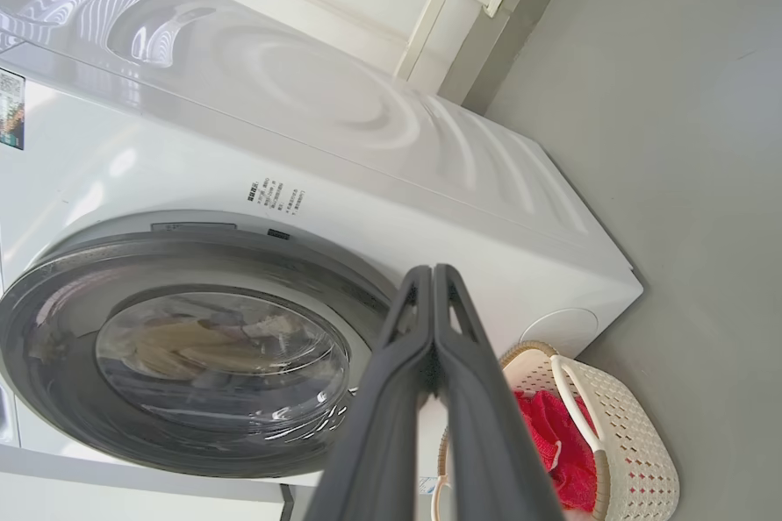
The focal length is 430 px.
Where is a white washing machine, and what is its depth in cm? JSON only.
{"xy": [168, 189], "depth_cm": 38.5}
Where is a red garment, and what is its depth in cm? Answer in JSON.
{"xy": [557, 439], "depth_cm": 47.6}
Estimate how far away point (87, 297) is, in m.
0.41
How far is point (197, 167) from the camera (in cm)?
37.5
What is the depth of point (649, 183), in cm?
59.9
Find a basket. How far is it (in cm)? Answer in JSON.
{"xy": [635, 473], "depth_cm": 38.5}
